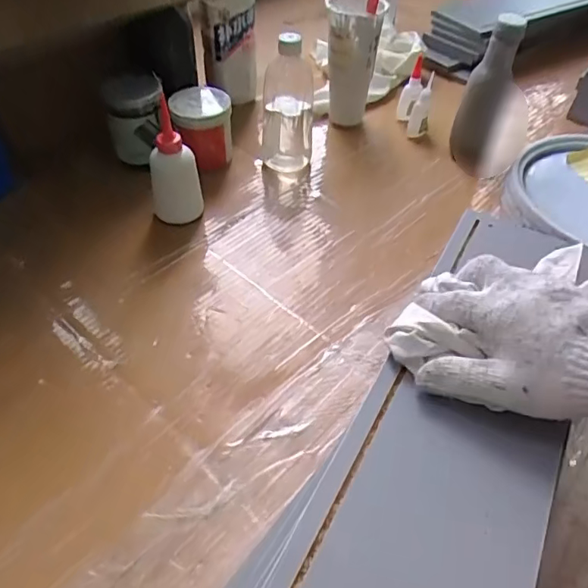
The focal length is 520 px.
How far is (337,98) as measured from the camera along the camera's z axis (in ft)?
3.125

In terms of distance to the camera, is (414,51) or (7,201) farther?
(414,51)

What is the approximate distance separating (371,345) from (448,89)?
745 millimetres

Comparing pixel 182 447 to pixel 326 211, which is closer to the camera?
pixel 182 447

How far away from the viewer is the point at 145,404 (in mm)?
516

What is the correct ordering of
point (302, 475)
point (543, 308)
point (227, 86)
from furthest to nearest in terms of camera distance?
1. point (227, 86)
2. point (302, 475)
3. point (543, 308)

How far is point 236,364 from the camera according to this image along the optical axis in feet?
1.796

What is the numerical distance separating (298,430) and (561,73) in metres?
1.221

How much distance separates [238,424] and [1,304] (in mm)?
411

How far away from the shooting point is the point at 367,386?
20.84 inches

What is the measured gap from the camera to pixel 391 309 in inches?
24.05

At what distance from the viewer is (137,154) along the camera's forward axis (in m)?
0.766

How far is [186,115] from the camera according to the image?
2.366 feet

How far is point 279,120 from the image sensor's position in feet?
2.469

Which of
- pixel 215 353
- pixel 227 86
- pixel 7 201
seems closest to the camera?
pixel 215 353

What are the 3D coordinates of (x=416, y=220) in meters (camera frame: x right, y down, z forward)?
(0.170, -0.103, 0.724)

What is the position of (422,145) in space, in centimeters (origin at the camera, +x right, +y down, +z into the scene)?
(22.0, -25.5, 89.2)

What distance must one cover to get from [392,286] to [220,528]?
33.9cm

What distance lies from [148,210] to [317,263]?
0.238 meters

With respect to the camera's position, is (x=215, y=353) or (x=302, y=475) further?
(x=215, y=353)

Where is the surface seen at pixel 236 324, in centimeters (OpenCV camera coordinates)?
(-6.5, 3.5, 58.8)

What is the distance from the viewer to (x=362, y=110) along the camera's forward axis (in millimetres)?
981

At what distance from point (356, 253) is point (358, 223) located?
19.5 centimetres
